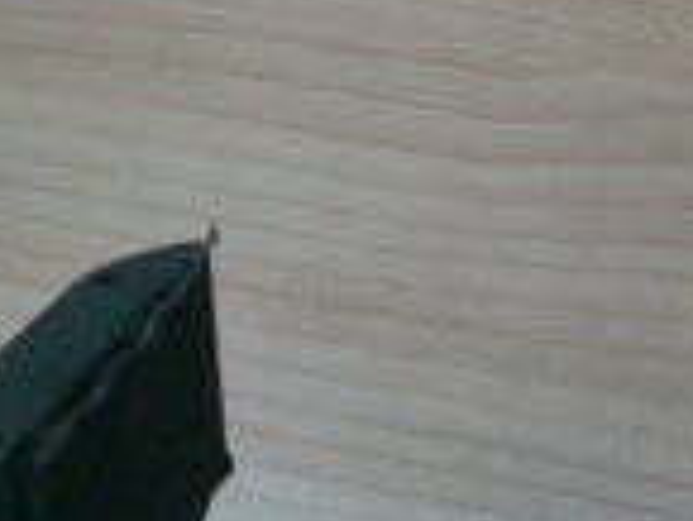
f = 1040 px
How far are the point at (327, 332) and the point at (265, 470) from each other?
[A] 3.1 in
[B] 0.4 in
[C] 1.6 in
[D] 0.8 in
D
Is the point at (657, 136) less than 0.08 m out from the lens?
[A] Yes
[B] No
B
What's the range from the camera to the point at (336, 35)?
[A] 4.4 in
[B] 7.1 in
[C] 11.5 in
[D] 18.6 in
B
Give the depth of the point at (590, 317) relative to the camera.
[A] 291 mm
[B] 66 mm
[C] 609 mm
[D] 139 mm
D
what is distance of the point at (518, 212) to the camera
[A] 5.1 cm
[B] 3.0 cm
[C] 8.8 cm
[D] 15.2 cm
D
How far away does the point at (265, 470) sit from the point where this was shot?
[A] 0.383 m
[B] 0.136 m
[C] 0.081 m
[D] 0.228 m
B
